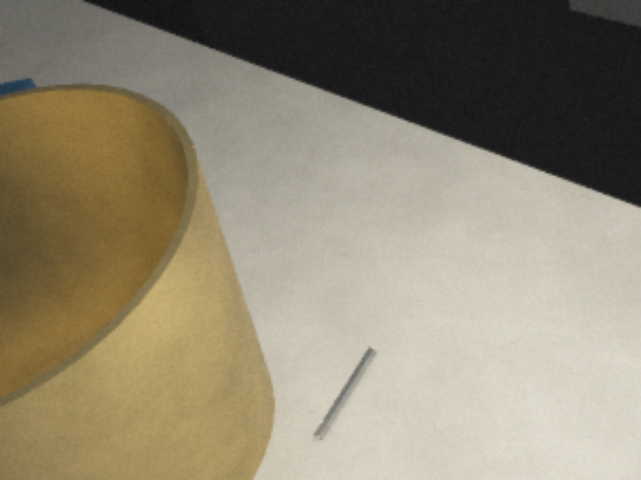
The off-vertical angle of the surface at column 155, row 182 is 5°.
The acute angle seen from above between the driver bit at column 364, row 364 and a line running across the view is 59°.
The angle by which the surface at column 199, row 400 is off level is 84°.
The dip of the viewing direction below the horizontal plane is 43°.
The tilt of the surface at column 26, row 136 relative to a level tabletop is 85°.
